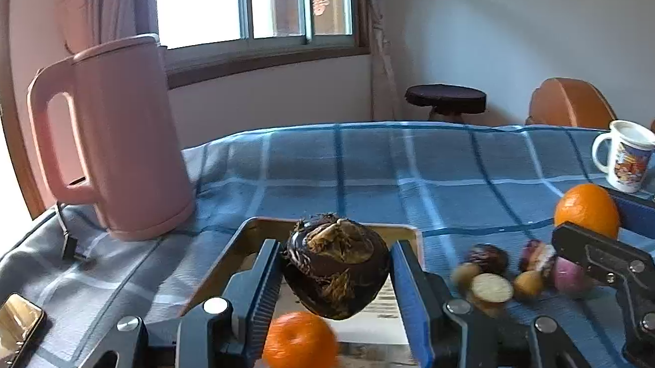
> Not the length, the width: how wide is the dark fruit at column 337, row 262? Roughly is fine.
4cm
